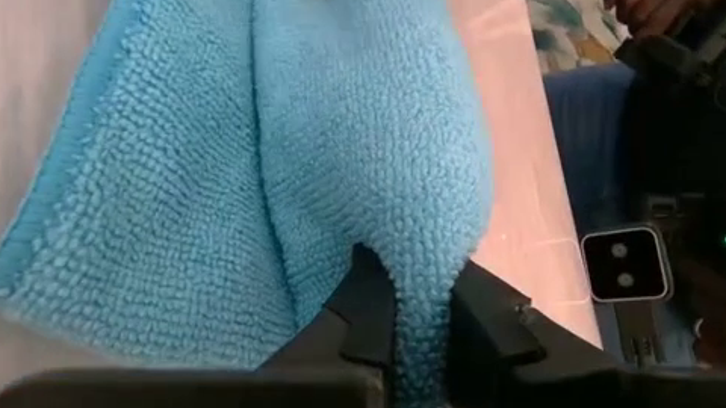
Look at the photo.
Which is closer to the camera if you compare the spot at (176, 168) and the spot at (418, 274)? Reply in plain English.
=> The spot at (418, 274) is closer to the camera.
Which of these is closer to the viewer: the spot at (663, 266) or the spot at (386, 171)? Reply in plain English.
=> The spot at (386, 171) is nearer the lens.
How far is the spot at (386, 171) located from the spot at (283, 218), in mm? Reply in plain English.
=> roughly 32 mm
